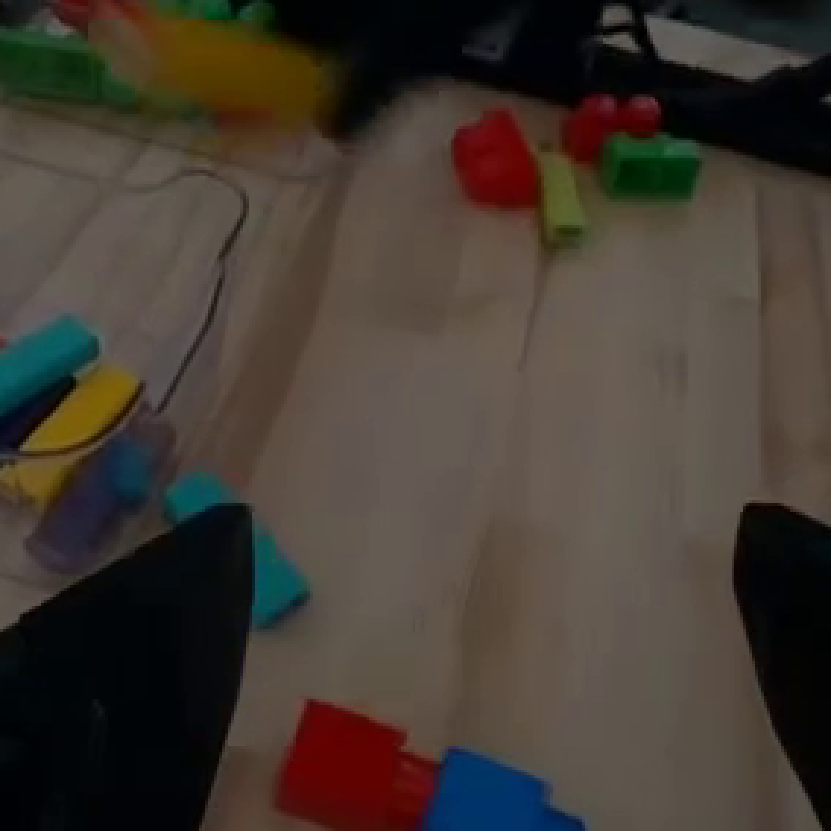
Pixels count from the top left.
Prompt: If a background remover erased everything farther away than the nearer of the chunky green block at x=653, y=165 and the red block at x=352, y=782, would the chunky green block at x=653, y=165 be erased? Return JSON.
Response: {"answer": "yes"}

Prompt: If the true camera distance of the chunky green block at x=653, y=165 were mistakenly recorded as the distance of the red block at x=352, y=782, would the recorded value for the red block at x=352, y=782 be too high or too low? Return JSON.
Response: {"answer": "too high"}

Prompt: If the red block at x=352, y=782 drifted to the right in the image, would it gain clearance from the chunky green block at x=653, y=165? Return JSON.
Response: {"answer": "no"}

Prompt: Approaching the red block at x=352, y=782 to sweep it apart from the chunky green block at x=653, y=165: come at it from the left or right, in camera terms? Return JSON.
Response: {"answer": "right"}

